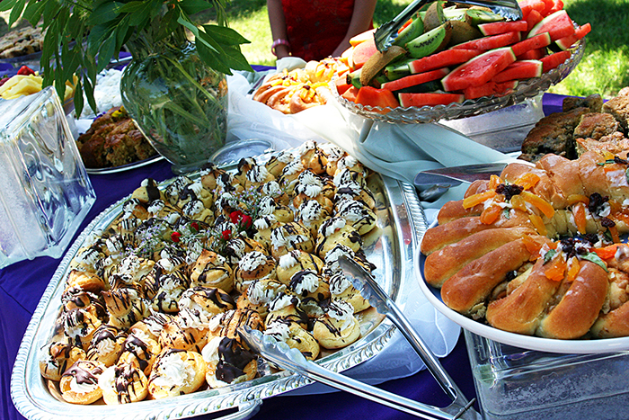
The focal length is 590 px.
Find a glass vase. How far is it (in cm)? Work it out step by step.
Pixel: (176, 99)
Opposite edges: (146, 34), (205, 162)
Size in the image = √((205 - 146)² + (162 - 34)²) = 141 px
Actual size ≈ 21.8 cm
Depth = focal length · actual size / size in the image = 590 · 21.8 / 141 = 91.2 cm
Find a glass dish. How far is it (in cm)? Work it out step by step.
Pixel: (474, 103)
Opposite edges: (352, 112), (582, 57)
Size in the image = √((582 - 352)² + (112 - 57)²) = 236 px
Actual size ≈ 31.5 cm
Depth = focal length · actual size / size in the image = 590 · 31.5 / 236 = 78.8 cm
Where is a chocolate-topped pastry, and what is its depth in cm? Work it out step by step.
Pixel: (176, 373)
Opposite edges: (148, 387), (204, 361)
Size in the image = √((204 - 148)² + (387 - 361)²) = 62 px
Actual size ≈ 6.4 cm
Depth = focal length · actual size / size in the image = 590 · 6.4 / 62 = 60.9 cm
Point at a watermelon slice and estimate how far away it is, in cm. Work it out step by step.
Pixel: (479, 69)
Opposite edges: (443, 87), (512, 53)
Size in the image = √((512 - 443)² + (87 - 53)²) = 77 px
Actual size ≈ 10.1 cm
Depth = focal length · actual size / size in the image = 590 · 10.1 / 77 = 77.4 cm
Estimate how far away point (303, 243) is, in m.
0.750
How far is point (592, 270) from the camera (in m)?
0.490
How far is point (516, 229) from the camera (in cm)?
55.0
